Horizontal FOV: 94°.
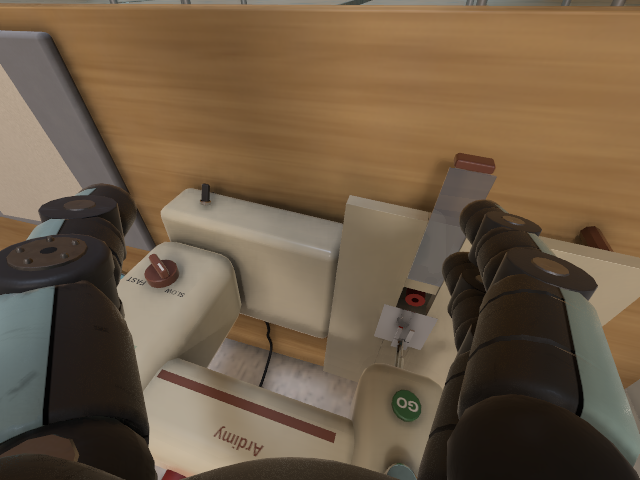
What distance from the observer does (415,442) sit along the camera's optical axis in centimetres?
23.2

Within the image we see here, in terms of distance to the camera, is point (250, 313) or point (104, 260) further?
point (250, 313)

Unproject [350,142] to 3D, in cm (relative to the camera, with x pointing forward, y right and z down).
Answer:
(30.8, 3.1, -10.0)

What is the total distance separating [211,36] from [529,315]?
33.4 centimetres

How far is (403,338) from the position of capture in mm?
376

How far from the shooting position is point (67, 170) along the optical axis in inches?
17.66

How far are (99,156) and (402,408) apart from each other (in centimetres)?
47.4

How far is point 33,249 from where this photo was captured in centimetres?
8.1

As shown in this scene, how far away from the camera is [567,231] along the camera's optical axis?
0.300m

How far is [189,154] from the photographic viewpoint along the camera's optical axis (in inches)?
14.99

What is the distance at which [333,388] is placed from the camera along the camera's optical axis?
2.009 feet

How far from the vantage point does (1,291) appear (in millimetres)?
72

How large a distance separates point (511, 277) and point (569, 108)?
0.237 m

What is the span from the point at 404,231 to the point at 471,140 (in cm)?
10.2

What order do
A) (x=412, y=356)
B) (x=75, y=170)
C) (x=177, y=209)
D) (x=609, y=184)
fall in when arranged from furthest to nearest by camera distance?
(x=75, y=170)
(x=412, y=356)
(x=177, y=209)
(x=609, y=184)

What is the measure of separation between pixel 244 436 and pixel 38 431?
0.224 meters

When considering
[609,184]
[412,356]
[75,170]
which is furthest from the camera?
[75,170]

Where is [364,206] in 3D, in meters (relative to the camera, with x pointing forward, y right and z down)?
(0.270, 0.040, -0.030)

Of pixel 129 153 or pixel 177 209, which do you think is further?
pixel 129 153

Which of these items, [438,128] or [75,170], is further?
[75,170]

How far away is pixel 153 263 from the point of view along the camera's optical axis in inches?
12.14

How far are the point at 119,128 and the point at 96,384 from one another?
43.3cm

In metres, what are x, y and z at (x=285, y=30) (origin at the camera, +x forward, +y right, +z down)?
(0.261, -0.030, -0.181)
